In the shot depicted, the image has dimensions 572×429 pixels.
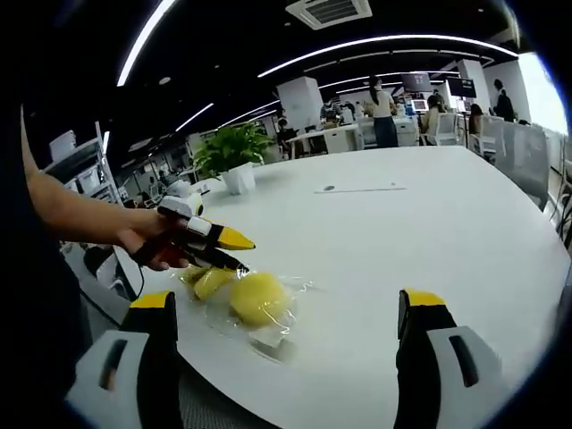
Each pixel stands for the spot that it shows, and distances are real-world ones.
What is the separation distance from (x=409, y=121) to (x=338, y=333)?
125.16 inches

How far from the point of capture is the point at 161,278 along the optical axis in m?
0.398

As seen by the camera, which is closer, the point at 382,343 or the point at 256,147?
the point at 382,343

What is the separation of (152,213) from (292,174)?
28.93 inches

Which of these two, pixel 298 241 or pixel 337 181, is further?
pixel 337 181

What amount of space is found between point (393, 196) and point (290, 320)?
40.0 centimetres

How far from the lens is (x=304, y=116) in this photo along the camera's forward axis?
5147mm

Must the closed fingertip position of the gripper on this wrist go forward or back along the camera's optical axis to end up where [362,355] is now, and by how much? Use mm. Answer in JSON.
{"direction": "forward", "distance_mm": 25}

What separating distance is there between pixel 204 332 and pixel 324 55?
17.311 ft

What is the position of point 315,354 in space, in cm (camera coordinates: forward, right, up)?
(17.3, 3.3, -16.9)

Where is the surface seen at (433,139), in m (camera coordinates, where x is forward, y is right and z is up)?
(1.867, 1.993, 0.975)

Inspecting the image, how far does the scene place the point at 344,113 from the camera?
4.609m

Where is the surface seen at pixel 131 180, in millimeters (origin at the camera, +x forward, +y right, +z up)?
(4472, -5005, 998)

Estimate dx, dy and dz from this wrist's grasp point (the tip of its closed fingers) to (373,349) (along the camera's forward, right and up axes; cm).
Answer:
(2.7, 8.6, -10.1)

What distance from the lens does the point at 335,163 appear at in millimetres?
900

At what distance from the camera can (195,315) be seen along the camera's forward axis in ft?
0.888

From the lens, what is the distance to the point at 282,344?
0.196 metres

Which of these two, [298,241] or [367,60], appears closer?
[298,241]

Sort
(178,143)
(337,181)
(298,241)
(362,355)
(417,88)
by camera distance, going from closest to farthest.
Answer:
(362,355) → (298,241) → (337,181) → (417,88) → (178,143)

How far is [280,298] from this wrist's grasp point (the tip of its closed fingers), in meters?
0.123

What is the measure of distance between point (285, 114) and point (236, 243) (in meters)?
5.928

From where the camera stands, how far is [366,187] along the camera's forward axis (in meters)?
0.542

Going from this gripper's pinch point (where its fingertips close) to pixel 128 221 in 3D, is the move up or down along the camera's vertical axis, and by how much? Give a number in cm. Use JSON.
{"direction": "up", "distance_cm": 4.0}

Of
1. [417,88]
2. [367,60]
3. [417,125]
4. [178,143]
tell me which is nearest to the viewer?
[417,88]

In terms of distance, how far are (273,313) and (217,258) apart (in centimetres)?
12.6

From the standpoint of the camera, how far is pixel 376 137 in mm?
2427

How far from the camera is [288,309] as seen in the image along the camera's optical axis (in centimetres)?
24.1
